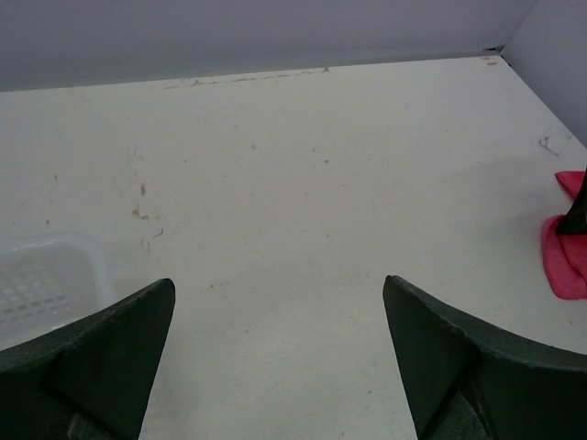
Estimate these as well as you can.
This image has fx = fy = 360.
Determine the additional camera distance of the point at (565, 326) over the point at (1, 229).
around 80mm
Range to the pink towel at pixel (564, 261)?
around 513mm
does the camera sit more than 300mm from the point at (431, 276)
yes
